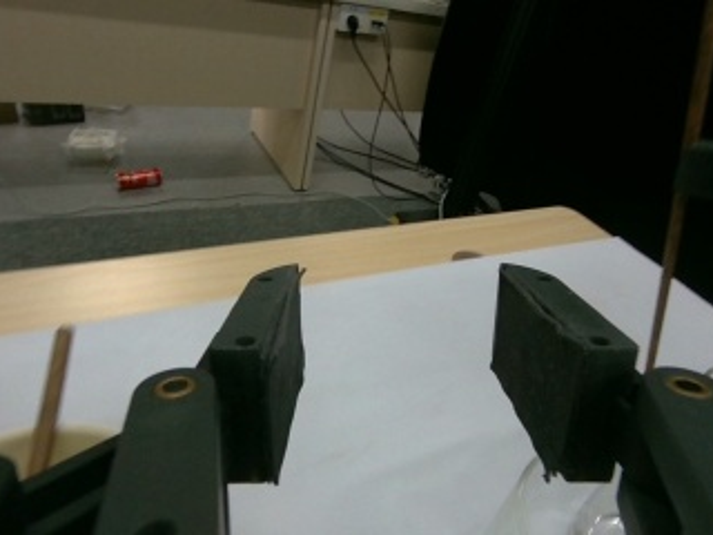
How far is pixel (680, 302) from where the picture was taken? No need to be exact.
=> about 51 cm
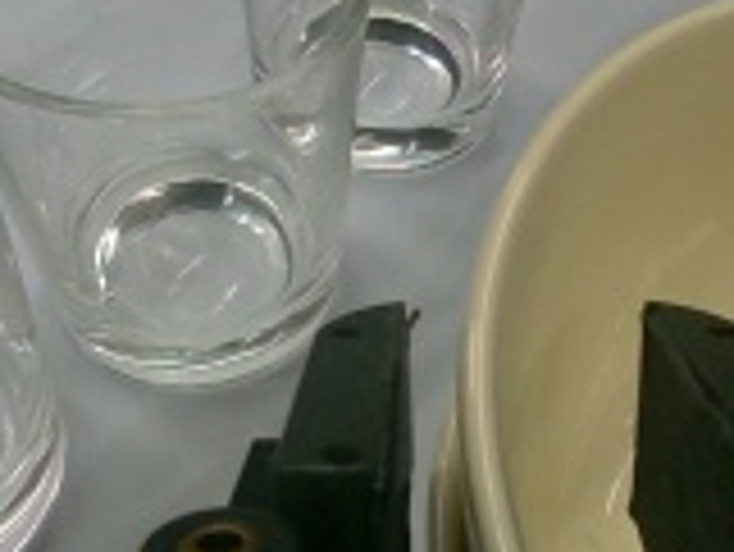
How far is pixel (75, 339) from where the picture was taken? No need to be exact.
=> about 21 cm
